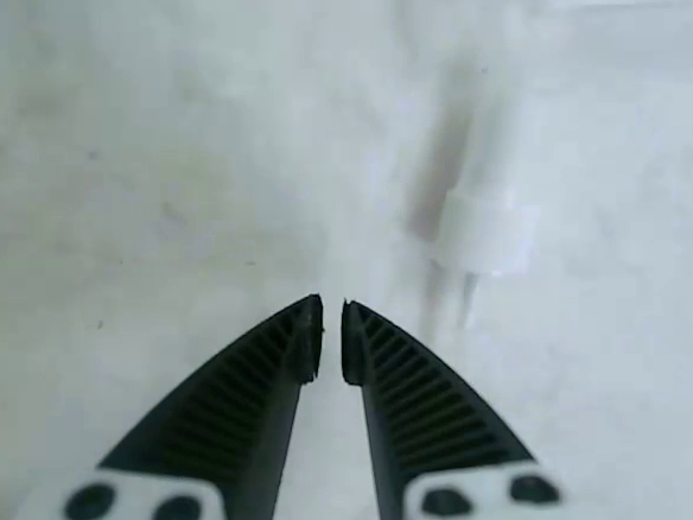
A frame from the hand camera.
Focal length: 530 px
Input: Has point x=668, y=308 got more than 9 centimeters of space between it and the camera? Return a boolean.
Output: true
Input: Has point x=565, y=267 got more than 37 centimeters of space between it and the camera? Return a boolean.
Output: false
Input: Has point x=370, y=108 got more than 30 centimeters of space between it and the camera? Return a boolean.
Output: false
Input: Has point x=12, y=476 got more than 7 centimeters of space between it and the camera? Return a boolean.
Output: true
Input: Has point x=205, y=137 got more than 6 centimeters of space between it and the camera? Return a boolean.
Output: true
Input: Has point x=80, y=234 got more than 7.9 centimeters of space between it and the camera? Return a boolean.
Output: true
